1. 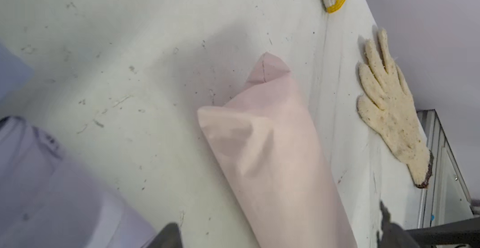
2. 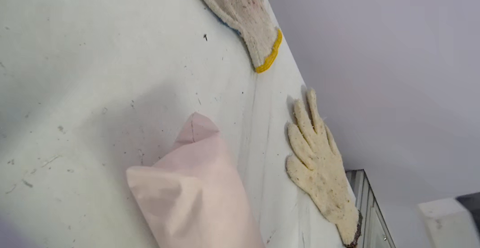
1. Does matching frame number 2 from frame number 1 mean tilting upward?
Yes.
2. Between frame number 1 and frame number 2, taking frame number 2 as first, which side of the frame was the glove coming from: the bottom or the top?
The bottom.
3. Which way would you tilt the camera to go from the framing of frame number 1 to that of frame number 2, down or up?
Up.
